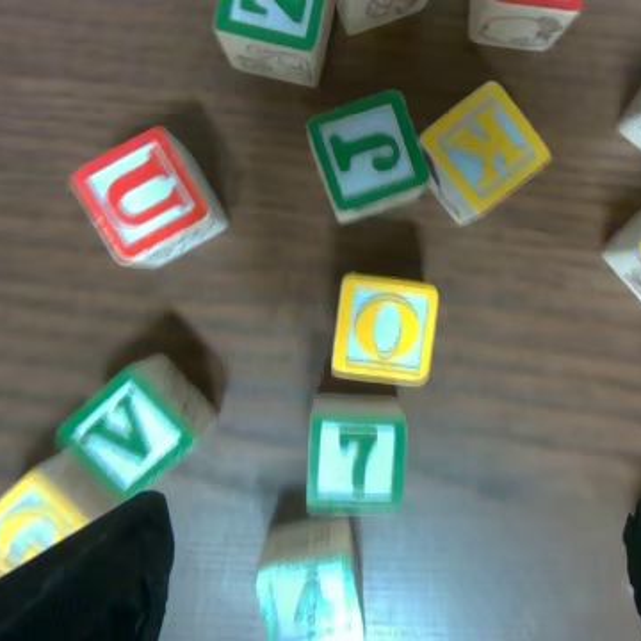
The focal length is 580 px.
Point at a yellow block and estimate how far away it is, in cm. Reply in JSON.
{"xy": [389, 305], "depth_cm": 17.5}
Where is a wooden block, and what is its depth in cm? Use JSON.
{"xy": [485, 148], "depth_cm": 17.5}
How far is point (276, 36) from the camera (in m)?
0.168
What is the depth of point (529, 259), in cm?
21.0
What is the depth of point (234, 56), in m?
0.184
